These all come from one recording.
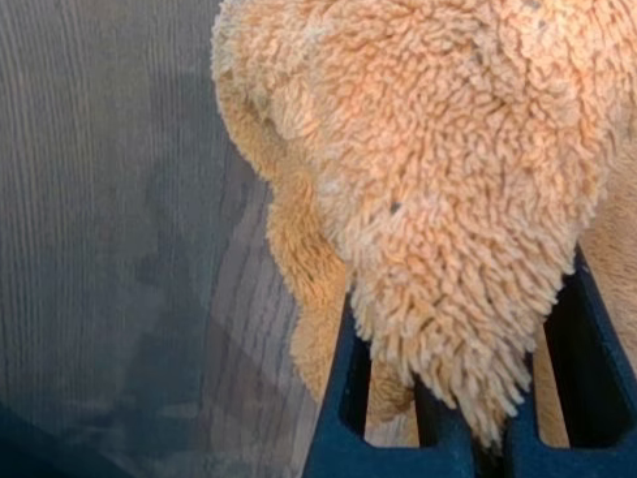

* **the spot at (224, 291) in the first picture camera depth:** 506 mm
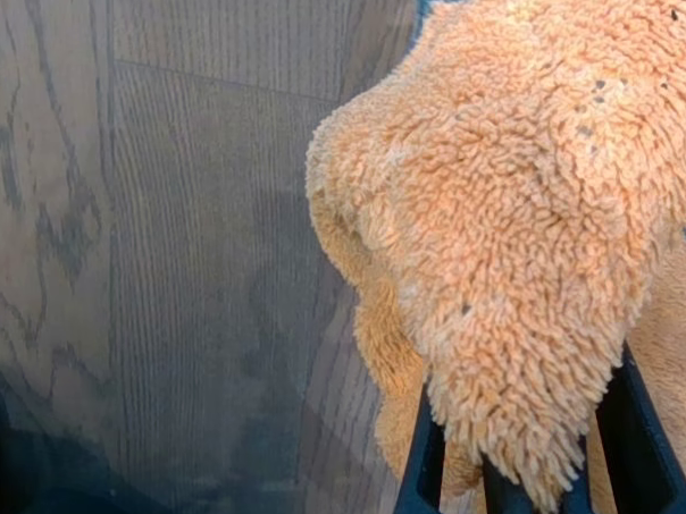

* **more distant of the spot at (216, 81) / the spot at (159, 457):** the spot at (159, 457)
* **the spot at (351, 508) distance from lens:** 534 mm
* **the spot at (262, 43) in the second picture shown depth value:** 429 mm
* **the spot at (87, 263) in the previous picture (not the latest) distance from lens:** 504 mm
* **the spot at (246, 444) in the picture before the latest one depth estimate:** 553 mm
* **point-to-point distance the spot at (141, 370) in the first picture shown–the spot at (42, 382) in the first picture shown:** 65 mm
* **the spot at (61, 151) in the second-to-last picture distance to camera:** 474 mm
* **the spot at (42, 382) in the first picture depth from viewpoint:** 545 mm
